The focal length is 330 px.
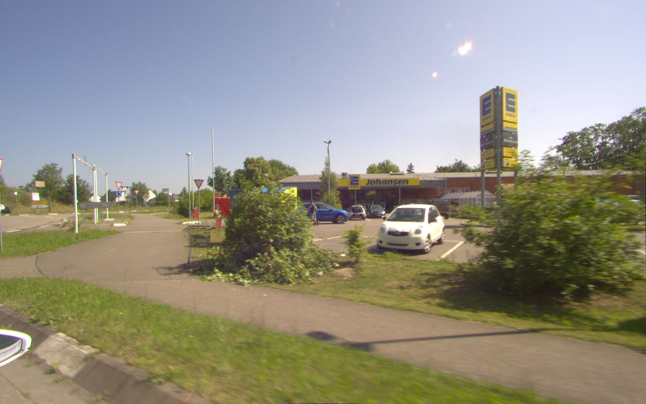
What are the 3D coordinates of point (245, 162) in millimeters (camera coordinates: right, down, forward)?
(-18530, -10309, 78229)

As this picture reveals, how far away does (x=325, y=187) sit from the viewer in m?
38.9

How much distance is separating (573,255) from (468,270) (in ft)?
8.00

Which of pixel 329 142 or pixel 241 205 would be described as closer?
pixel 241 205

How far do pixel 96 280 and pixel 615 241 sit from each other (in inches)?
431

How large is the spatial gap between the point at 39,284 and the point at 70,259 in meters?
4.44

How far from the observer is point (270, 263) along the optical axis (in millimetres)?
7863

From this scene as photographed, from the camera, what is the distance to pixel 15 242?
11837mm

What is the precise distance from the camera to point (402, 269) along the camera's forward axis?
8580mm

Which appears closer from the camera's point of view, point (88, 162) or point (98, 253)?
point (98, 253)

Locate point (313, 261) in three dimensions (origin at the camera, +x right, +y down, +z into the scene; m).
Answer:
(-0.27, 1.44, 9.24)

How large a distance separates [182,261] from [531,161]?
942 centimetres

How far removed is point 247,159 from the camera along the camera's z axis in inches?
3064

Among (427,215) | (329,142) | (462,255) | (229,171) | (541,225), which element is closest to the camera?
(541,225)

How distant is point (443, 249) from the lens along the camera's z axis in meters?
11.8

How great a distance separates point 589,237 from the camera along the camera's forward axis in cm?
579

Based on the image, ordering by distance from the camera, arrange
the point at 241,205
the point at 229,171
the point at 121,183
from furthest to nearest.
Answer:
the point at 229,171, the point at 121,183, the point at 241,205

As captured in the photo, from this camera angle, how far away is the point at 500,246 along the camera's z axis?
6.60m

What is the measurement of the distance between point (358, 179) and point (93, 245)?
3782cm

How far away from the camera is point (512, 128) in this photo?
19920mm

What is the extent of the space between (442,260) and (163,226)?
19.1 metres

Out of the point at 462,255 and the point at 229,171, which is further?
the point at 229,171

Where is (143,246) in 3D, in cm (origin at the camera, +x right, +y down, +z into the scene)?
(-692, 144, 1271)
